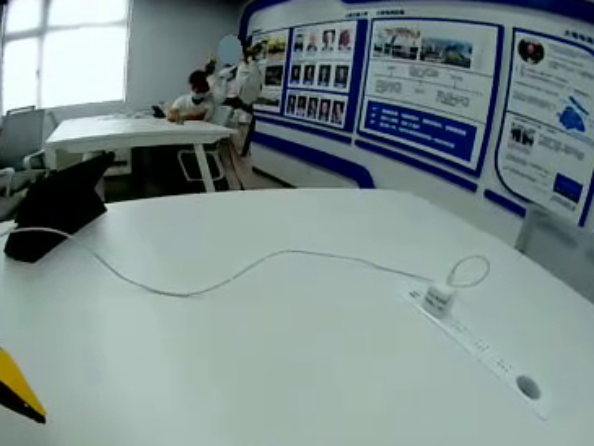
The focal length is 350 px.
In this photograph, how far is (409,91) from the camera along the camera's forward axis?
236.2 cm

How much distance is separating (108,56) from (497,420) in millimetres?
4742

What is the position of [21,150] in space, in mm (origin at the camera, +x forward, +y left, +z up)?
(1941, 1992, 680)

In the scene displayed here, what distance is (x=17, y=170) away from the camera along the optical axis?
1.900m

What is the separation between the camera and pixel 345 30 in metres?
2.760

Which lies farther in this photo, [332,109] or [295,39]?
[295,39]

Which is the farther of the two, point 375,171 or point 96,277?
point 375,171

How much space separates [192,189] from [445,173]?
1.740 m

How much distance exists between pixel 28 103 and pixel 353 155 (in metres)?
3.842

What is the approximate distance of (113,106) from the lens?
3785 millimetres

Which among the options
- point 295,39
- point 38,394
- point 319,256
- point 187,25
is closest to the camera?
point 38,394

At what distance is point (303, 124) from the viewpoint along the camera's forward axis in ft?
11.390

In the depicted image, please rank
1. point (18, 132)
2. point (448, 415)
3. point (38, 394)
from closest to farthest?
point (38, 394)
point (448, 415)
point (18, 132)

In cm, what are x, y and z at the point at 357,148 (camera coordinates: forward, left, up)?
(290.9, -52.6, 65.1)

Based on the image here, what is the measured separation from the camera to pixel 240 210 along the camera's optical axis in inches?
26.00

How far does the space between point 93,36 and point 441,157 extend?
13.397 ft

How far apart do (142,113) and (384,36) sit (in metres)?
2.478

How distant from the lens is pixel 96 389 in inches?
8.60

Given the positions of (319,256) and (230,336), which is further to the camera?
(319,256)

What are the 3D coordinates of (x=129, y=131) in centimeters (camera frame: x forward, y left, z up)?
(188.2, 98.8, 60.9)

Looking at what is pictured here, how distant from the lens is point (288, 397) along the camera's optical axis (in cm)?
25.7

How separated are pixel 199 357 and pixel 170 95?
456.8 cm

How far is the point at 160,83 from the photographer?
13.203 ft
